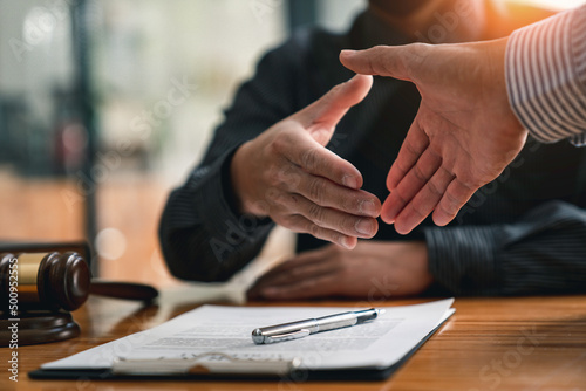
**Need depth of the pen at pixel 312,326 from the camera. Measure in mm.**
732 millimetres

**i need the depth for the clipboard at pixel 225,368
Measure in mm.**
630 millimetres

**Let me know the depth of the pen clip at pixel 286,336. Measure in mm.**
715 millimetres

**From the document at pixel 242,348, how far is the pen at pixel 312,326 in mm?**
69 millimetres

